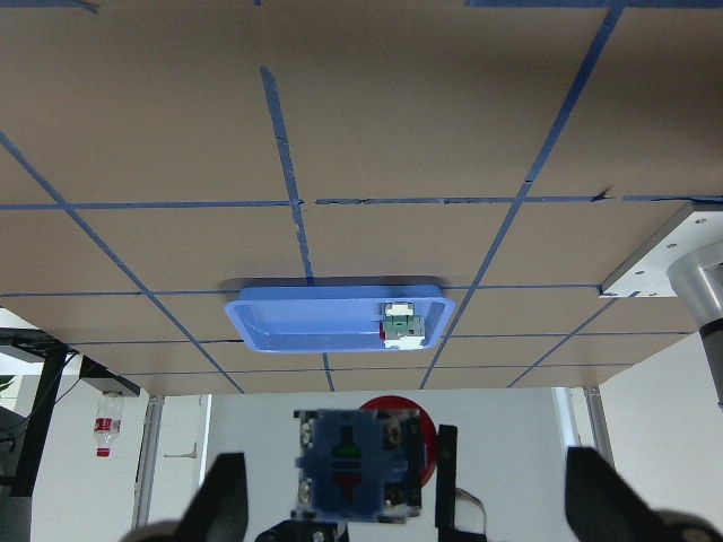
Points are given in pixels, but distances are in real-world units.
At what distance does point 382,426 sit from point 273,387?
125.6 centimetres

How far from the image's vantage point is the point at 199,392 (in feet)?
4.521

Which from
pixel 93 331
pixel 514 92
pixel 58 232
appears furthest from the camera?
pixel 93 331

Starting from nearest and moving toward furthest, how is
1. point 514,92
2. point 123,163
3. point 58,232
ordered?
1. point 514,92
2. point 123,163
3. point 58,232

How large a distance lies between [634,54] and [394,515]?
376mm

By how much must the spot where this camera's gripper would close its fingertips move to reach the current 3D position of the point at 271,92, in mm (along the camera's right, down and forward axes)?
(-85, -196, 243)

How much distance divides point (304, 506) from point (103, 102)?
0.377m

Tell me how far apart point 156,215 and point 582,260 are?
0.535m

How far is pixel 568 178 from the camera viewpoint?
0.522 metres

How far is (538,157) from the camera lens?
0.489 metres

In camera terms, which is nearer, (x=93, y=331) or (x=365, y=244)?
(x=365, y=244)

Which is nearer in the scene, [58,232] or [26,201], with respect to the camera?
[26,201]

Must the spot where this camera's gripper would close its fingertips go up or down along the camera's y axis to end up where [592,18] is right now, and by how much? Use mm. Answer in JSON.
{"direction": "up", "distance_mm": 228}

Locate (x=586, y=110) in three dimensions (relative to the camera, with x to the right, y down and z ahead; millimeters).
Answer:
(181, -131, 432)

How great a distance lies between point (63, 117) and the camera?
42.2cm

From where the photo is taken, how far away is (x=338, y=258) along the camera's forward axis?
0.669m

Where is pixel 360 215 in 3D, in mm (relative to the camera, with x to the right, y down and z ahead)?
(-8, -58, 575)

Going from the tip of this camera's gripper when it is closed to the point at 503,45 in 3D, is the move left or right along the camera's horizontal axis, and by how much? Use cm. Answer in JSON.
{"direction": "right", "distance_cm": 8.5}

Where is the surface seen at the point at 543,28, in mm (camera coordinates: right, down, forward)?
(121, -164, 357)

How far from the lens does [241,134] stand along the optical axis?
1.468 ft

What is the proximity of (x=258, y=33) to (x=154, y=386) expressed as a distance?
1.149m

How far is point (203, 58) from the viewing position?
0.371 meters

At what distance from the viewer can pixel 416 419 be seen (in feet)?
0.493

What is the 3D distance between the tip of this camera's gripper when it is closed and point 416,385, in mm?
1270

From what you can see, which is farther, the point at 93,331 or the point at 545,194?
the point at 93,331

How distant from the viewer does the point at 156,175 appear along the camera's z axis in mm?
497

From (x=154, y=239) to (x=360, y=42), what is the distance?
36.9 centimetres
